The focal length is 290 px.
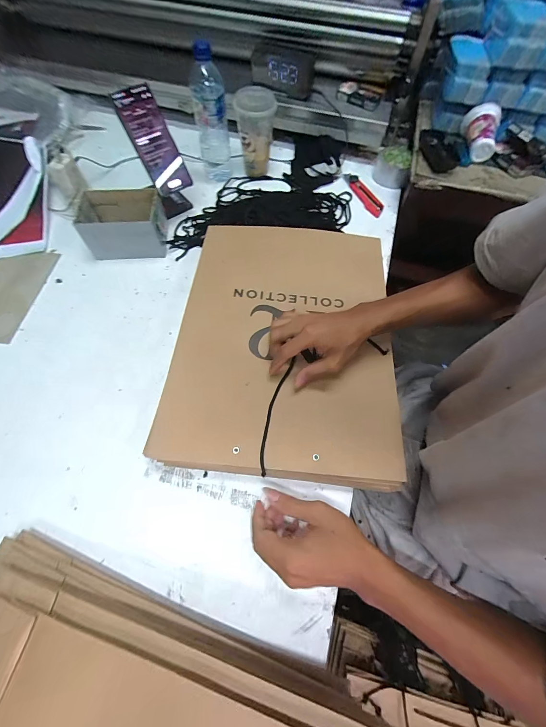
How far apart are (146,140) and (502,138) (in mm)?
760

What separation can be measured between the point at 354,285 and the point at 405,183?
1.109 ft

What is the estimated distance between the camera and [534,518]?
0.207 m

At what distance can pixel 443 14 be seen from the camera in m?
0.608

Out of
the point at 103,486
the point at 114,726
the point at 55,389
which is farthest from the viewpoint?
the point at 55,389

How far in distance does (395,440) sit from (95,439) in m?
0.425

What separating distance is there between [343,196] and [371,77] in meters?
0.290

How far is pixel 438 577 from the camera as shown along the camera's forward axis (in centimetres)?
39.0

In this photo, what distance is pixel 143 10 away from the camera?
0.749 metres

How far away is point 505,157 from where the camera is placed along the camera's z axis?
61.6 centimetres

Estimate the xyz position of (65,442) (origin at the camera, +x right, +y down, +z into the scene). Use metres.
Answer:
(-0.304, 0.116, 0.426)

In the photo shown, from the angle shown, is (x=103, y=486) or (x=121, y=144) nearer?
(x=103, y=486)

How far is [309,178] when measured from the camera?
71.7 centimetres

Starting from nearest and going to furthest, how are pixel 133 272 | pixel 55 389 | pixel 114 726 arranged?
pixel 114 726, pixel 55 389, pixel 133 272

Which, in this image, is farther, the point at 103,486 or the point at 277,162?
the point at 277,162

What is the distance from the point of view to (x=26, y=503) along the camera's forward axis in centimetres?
38.9

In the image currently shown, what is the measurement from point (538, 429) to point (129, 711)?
0.424 m

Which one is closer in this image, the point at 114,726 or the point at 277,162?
the point at 114,726

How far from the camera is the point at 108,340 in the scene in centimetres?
50.3

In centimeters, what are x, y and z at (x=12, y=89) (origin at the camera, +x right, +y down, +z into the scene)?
(-72.3, -76.1, 80.8)

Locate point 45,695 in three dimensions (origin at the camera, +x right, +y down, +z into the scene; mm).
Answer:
(-209, 305, 267)

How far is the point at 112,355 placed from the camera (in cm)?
49.2

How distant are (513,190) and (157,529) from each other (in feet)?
2.866
